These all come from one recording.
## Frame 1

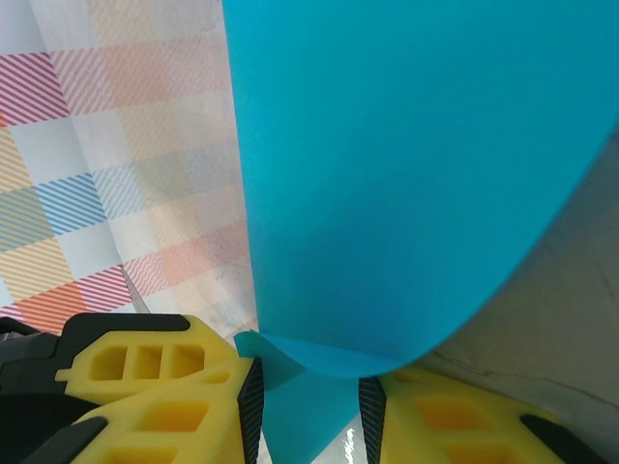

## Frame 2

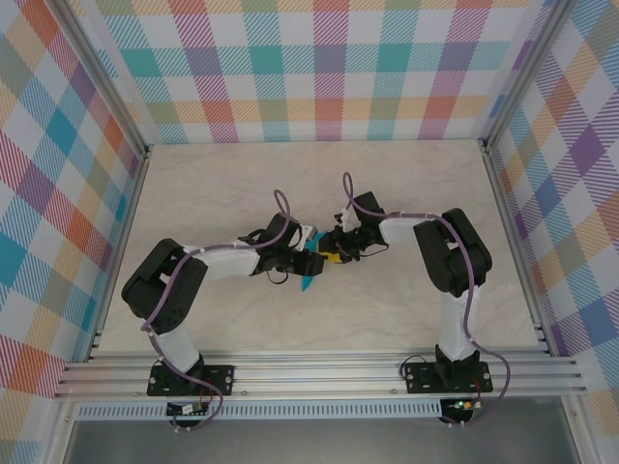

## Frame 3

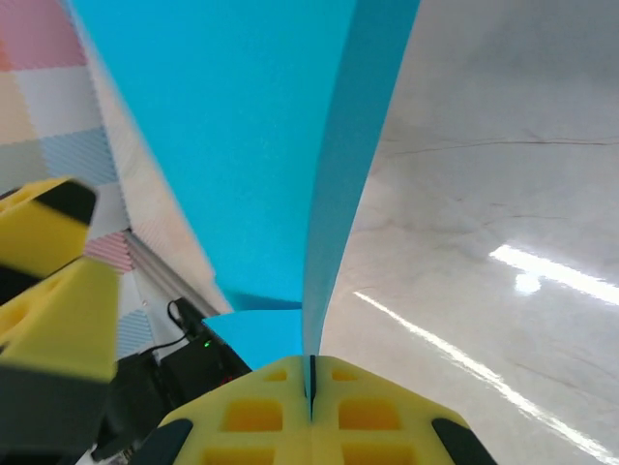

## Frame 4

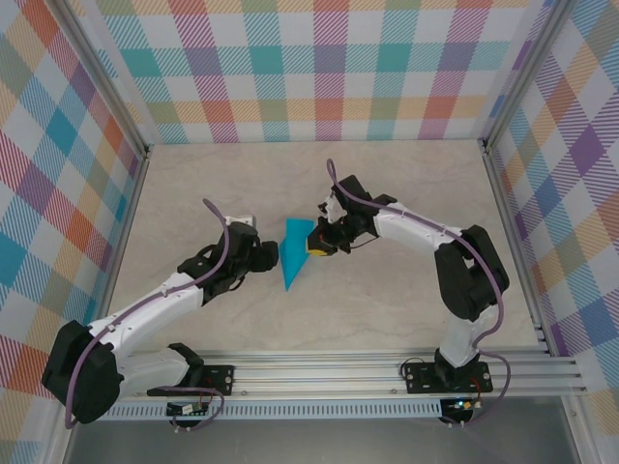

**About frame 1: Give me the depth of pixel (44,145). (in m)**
0.553 m

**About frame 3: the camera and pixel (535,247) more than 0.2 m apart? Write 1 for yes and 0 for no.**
0

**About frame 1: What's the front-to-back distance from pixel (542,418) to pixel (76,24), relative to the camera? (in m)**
0.210 m

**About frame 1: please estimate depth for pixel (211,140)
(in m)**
0.140 m

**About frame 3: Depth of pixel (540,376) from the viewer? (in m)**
0.164 m

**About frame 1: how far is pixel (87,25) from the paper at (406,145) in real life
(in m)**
0.267 m

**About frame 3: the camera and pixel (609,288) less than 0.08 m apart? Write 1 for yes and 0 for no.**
0

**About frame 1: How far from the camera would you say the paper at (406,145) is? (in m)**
0.064 m

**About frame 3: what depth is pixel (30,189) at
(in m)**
0.188 m

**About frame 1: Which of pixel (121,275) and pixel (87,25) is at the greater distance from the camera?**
pixel (121,275)

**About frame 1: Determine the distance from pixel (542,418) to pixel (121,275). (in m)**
0.730 m

